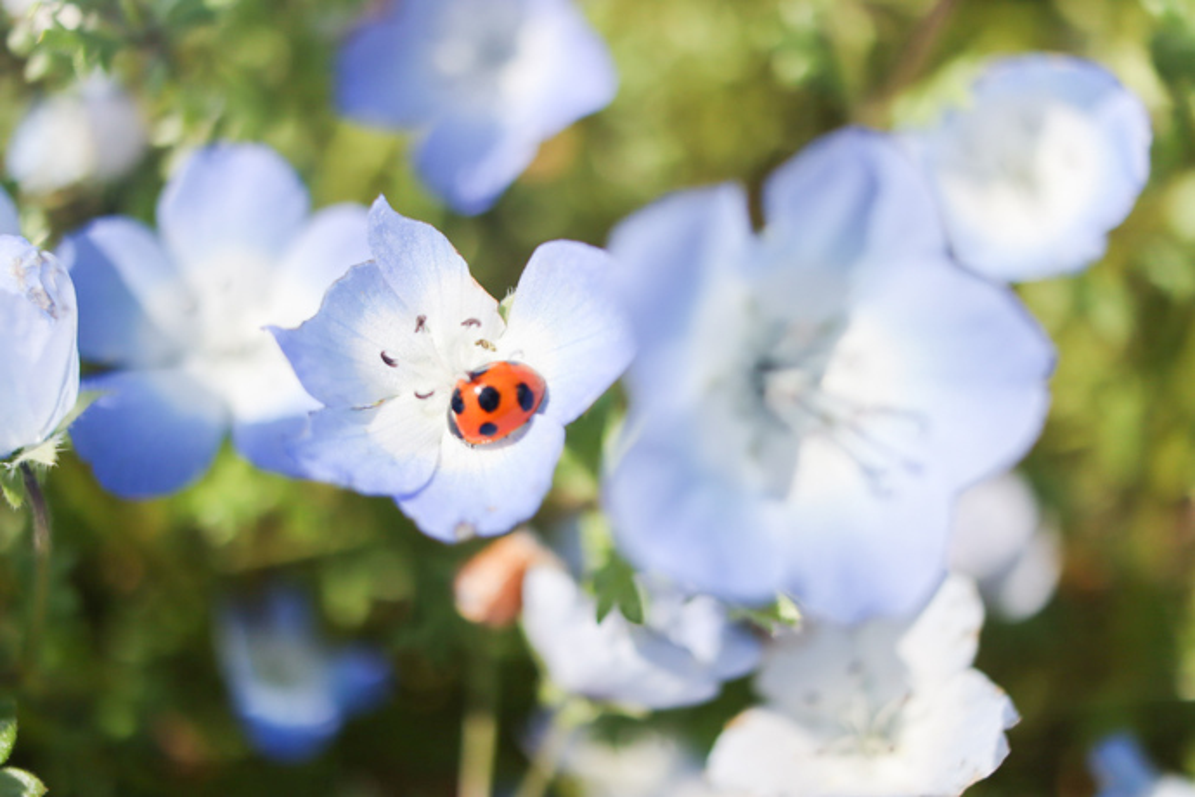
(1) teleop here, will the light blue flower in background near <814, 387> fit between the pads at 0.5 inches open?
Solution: No.
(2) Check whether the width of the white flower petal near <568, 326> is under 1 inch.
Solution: Yes.
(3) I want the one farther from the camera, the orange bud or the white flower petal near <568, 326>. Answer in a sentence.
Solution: The orange bud is more distant.
